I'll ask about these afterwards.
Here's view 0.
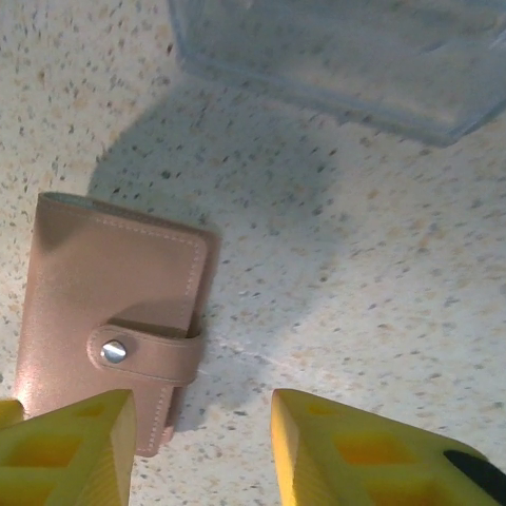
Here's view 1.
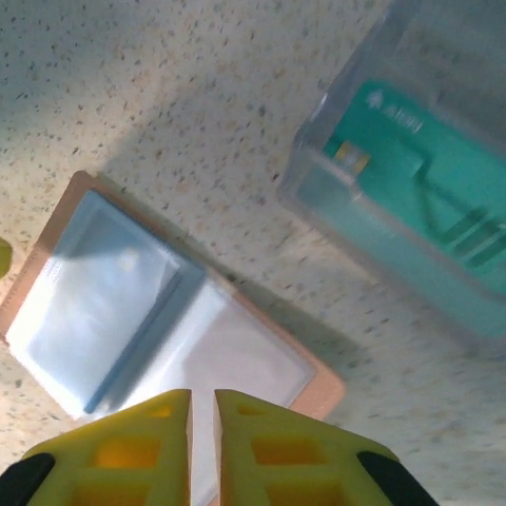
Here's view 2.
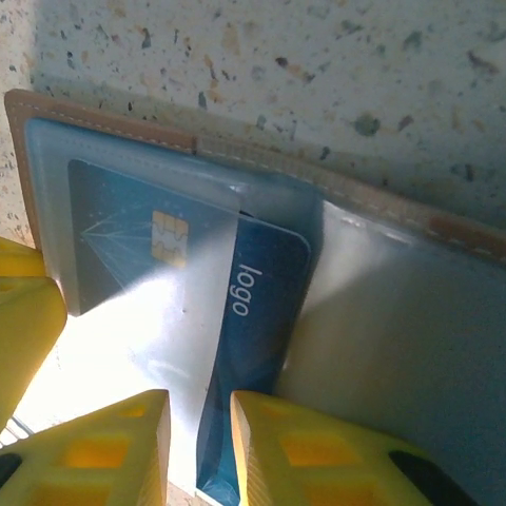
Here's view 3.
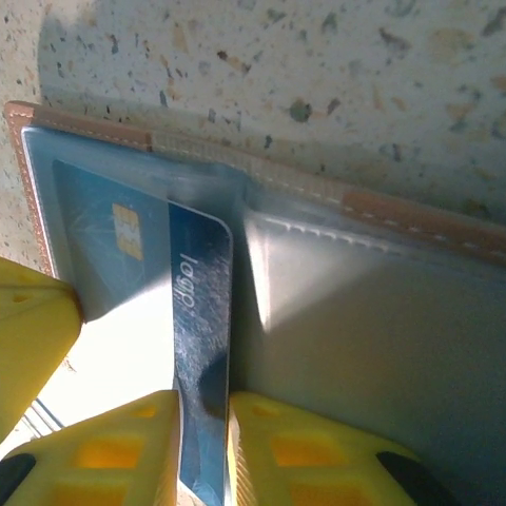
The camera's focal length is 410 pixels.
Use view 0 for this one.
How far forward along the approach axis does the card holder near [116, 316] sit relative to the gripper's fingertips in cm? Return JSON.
{"value_cm": 7.0}

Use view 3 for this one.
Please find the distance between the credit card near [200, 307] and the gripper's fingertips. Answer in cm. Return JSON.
{"value_cm": 2.9}

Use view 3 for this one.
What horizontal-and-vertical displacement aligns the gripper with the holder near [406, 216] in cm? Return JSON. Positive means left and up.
{"left_cm": -2.7, "up_cm": 5.2}

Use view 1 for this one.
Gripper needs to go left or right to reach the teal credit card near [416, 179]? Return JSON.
{"value": "right"}

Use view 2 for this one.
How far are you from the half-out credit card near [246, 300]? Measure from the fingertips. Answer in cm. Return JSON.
{"value_cm": 3.2}

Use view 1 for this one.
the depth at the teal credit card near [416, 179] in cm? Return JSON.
{"value_cm": 13.0}

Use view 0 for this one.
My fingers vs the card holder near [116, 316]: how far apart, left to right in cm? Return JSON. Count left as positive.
{"left_cm": 3.4}

